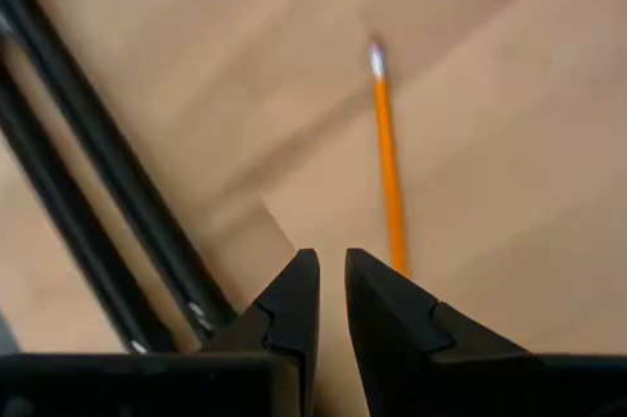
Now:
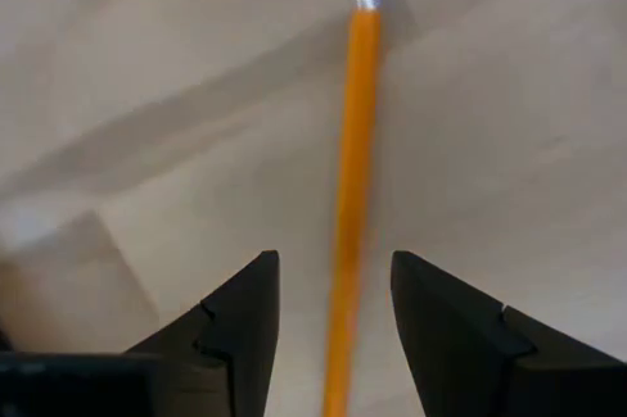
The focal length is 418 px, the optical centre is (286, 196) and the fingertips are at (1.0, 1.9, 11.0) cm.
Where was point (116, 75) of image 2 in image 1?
[266, 129]
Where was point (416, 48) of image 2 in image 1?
[407, 89]
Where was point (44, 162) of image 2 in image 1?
[234, 177]
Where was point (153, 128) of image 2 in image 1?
[286, 150]
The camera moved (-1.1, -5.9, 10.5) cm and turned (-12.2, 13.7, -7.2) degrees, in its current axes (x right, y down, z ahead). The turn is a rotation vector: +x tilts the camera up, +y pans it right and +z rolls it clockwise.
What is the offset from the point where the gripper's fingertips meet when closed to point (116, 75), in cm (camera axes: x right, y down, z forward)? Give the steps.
Match in image 1: (266, 129)
Lens distortion: small
Corrected for the turn = (266, 129) rotated by (12.2, -13.7, 7.2) degrees = (174, 19)
Shift in x = 174 − 116 = 58 px
Pixels from centre = 174 − 286 = -112 px
Depth = (focal length × move right − pixels from centre × move ahead) ÷ shift = (418 × (-1.1) − (-112) × 10.5) ÷ 58 = (-459.8 − (-1176)) ÷ 58 = 716.2 ÷ 58 = 12.3 cm
Right of the camera = (x − centre x) × depth ÷ focal length = (116 − 286) × 12.3 ÷ 418 = -5.0 cm
Down from the camera = (y − centre y) × depth ÷ focal length = (75 − 196) × 12.3 ÷ 418 = -3.6 cm
From the fingertips = (right, down, depth) − fingertips = (-5.0, -3.6, 12.3) − (1.0, 1.9, 11.0) = (-6.0, -5.5, 1.3) cm
Is that point where the fingertips would close? no
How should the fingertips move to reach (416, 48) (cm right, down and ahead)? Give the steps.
Match in image 1: (407, 89)
Lens distortion: small
Corrected for the turn = (407, 89) rotated by (12.2, -13.7, 7.2) degrees = (327, 5)
Shift in x = 327 − 416 = -89 px
Pixels from centre = 327 − 286 = 41 px
Depth = (focal length × move right − pixels from centre × move ahead) ÷ shift = (418 × (-1.1) − 41 × 10.5) ÷ (-89) = (-459.8 − 430.5) ÷ (-89) = -890.3 ÷ (-89) = 10.0 cm
Right of the camera = (x − centre x) × depth ÷ focal length = (416 − 286) × 10.0 ÷ 418 = 3.1 cm
Down from the camera = (y − centre y) × depth ÷ focal length = (48 − 196) × 10.0 ÷ 418 = -3.5 cm
From the fingertips = (right, down, depth) − fingertips = (3.1, -3.5, 10.0) − (1.0, 1.9, 11.0) = (2.1, -5.4, -1.0) cm
Is that point where the fingertips would close? no
